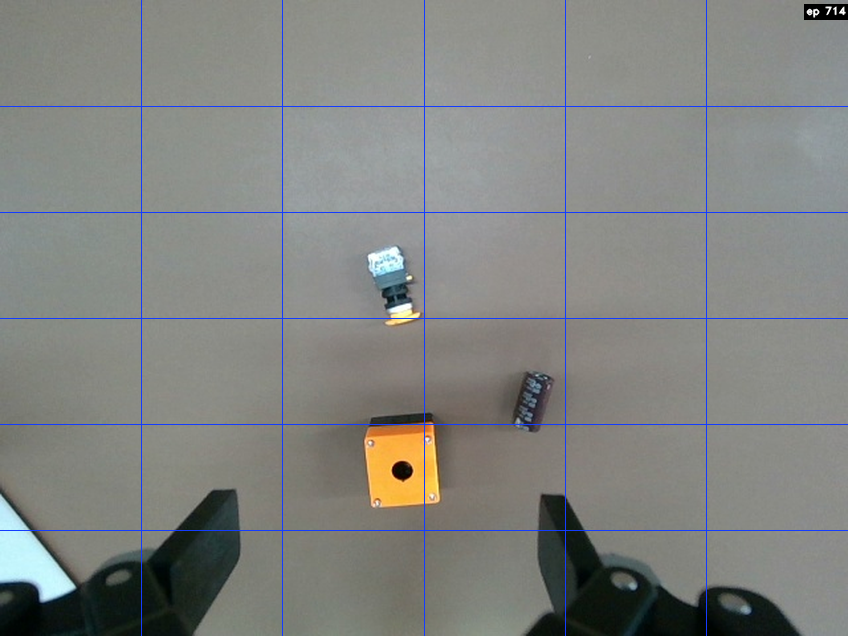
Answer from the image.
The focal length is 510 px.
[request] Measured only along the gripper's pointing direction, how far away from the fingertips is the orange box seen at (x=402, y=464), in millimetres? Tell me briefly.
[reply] Roughly 371 mm ahead of the tips.
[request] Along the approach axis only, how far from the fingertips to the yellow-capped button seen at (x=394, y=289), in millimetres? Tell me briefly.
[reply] 381 mm forward.
